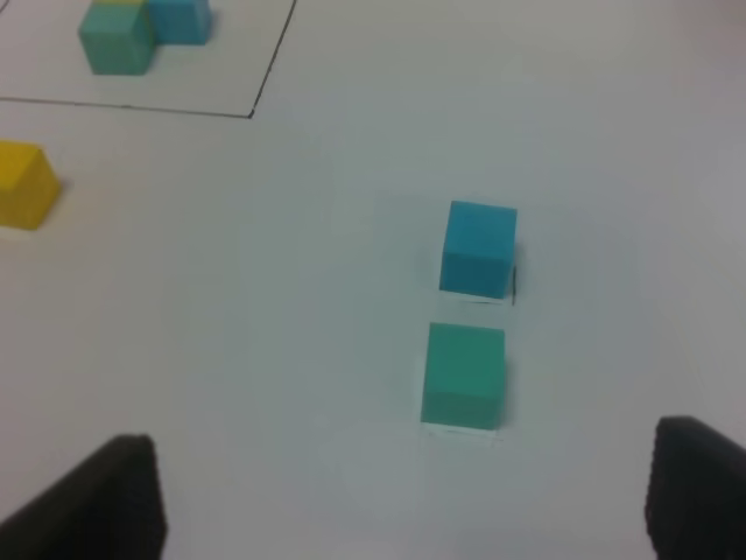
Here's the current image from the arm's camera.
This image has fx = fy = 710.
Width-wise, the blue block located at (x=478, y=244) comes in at 4.0 centimetres.
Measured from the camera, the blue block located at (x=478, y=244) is 41.3 centimetres away.
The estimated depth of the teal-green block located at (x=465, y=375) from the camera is 36.1 centimetres.
